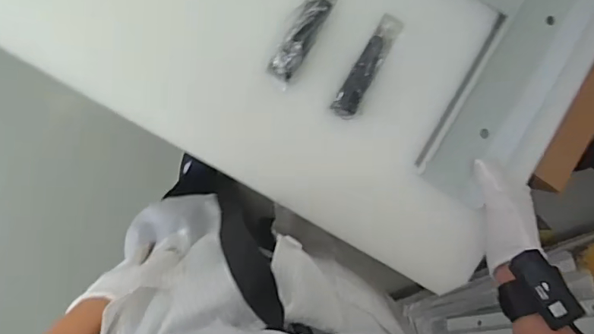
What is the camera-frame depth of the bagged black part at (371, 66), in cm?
53.6
